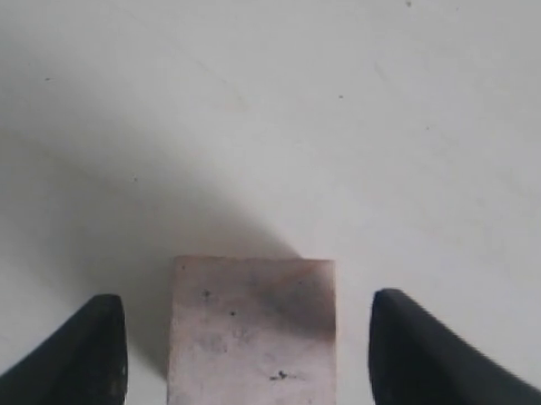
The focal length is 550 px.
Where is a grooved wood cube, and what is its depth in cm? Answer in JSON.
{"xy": [254, 324], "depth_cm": 13.2}
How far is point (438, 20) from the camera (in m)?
0.195
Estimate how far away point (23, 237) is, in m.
0.172
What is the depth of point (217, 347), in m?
0.131
